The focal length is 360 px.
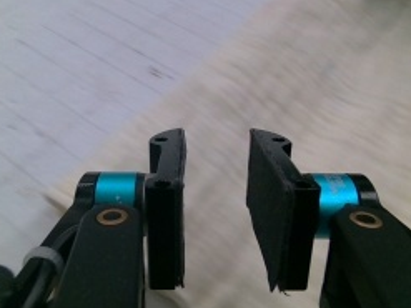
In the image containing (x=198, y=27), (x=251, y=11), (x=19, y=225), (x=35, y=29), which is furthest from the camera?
(x=251, y=11)

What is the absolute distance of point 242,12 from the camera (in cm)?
26.0

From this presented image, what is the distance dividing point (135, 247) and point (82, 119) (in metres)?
0.134

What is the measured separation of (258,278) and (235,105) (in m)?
0.095

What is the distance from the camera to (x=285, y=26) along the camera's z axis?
0.844 ft

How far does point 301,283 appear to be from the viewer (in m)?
0.081

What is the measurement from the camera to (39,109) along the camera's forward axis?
0.590 feet

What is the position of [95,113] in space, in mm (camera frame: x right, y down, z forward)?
(-57, -21, 184)

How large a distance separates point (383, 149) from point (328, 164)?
0.036 metres

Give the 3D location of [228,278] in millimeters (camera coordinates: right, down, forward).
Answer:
(9, 49, 144)

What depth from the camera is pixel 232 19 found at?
0.832ft

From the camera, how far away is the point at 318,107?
0.212 meters

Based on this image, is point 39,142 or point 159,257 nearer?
point 159,257

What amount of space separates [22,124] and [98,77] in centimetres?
4.9

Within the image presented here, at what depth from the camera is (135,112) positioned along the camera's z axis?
18.8cm

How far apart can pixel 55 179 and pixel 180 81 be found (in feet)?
0.296

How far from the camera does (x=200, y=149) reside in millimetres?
180

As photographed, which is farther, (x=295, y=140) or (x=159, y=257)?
(x=295, y=140)

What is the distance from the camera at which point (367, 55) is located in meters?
0.250

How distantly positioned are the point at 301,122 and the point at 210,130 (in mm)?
53

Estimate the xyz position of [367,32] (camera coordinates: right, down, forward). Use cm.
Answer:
(11.7, -8.8, 26.7)

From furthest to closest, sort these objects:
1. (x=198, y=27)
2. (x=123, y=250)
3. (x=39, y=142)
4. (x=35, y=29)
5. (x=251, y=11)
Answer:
1. (x=251, y=11)
2. (x=198, y=27)
3. (x=35, y=29)
4. (x=39, y=142)
5. (x=123, y=250)

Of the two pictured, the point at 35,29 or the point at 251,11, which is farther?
the point at 251,11
